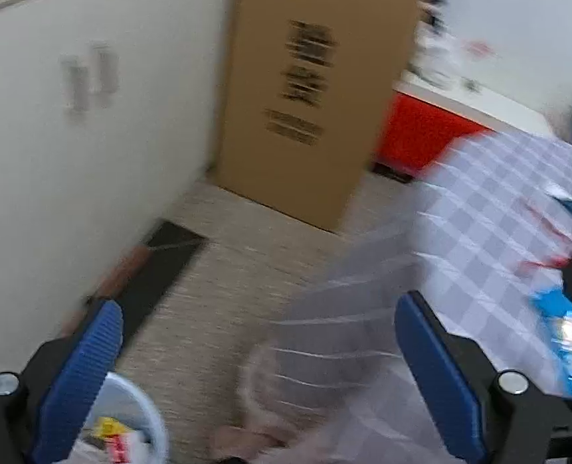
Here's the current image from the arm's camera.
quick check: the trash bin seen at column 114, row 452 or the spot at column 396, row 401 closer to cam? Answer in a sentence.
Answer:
Looking at the trash bin seen at column 114, row 452 and the spot at column 396, row 401, what sits nearer the lens is the spot at column 396, row 401.
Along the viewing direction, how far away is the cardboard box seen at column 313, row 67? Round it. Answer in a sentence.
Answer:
The cardboard box seen at column 313, row 67 lies at roughly 94 cm from the camera.
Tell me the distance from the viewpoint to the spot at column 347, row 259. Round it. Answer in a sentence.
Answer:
Relative to the camera, the spot at column 347, row 259 sits at a depth of 41 cm.
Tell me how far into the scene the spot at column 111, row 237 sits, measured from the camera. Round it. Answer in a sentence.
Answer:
The camera is separated from the spot at column 111, row 237 by 87 cm.
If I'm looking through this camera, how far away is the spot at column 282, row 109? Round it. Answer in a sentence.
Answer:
The spot at column 282, row 109 lies at roughly 105 cm from the camera.
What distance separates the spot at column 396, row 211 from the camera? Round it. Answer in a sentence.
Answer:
The z-distance from the camera to the spot at column 396, row 211 is 35 cm.
